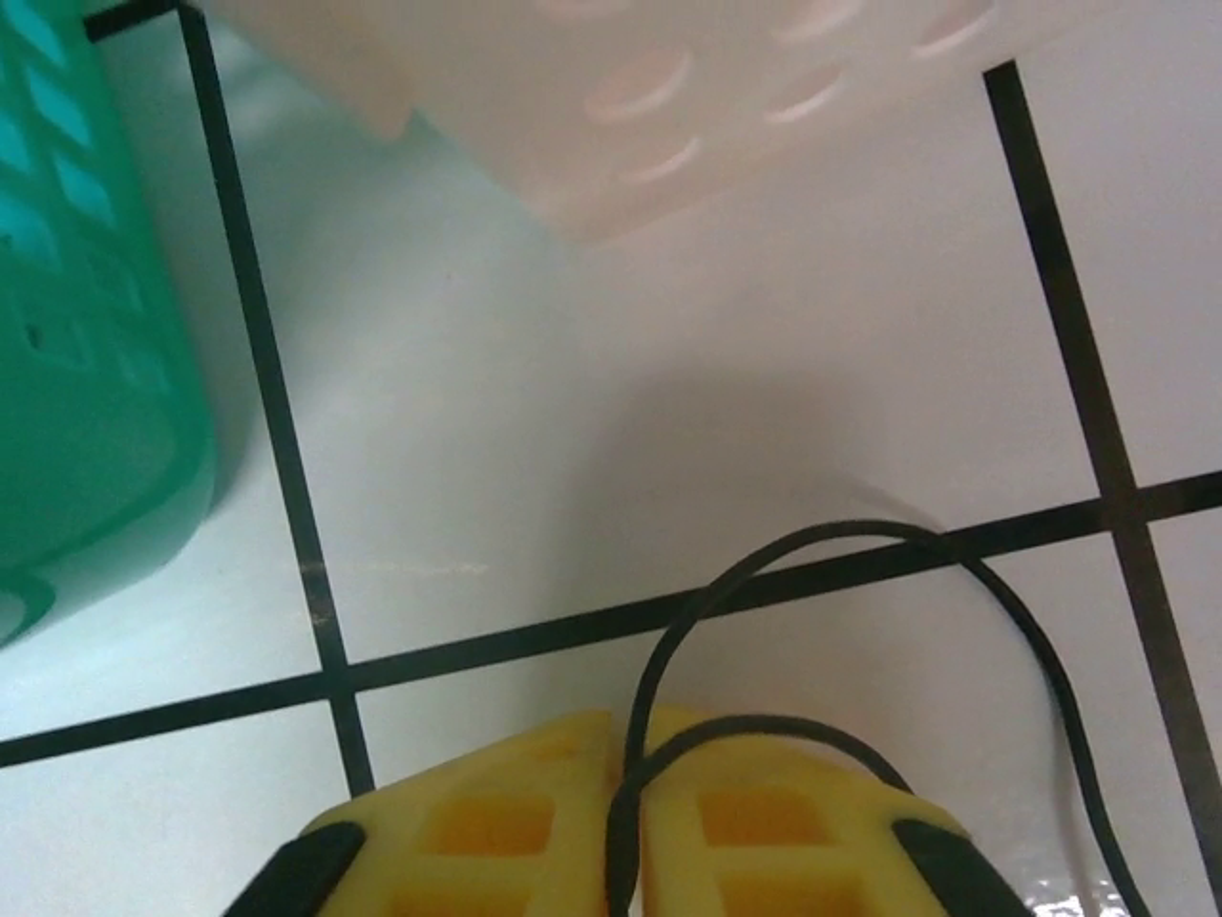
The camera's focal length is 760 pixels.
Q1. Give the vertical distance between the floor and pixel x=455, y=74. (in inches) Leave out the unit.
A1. 2.0

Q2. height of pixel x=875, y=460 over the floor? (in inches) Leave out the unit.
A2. 0.0

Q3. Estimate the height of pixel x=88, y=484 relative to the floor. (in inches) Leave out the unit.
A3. 1.1

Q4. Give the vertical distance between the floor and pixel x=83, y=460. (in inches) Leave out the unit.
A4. 1.1

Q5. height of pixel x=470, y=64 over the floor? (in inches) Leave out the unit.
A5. 2.0

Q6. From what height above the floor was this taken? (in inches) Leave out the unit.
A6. 3.7

